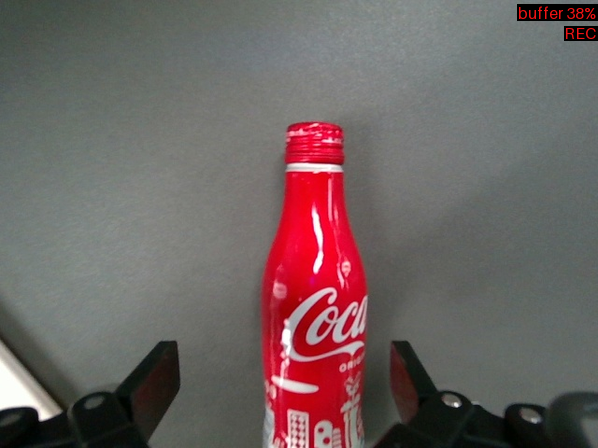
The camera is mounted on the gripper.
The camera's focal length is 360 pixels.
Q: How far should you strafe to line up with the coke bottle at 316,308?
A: Right by 0.6 inches.
